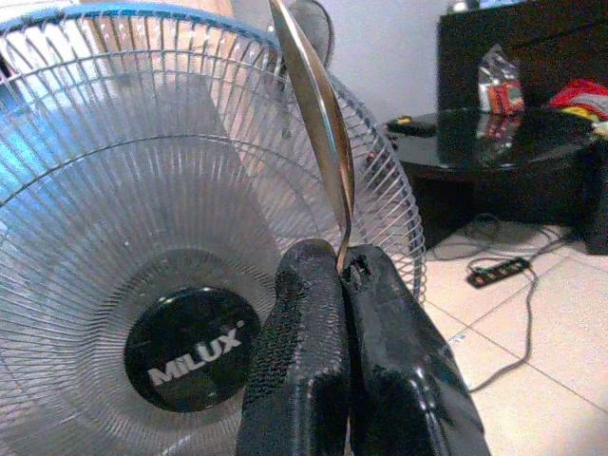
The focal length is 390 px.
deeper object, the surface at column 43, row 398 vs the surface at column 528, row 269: the surface at column 528, row 269
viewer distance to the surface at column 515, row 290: 0.971 metres
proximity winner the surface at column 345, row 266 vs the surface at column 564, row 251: the surface at column 345, row 266
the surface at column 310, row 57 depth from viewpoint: 0.090 metres
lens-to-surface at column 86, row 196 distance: 0.181 metres
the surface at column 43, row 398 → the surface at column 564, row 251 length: 1.161 metres
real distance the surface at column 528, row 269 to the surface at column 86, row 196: 1.069 metres
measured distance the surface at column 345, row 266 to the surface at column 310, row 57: 0.049 metres
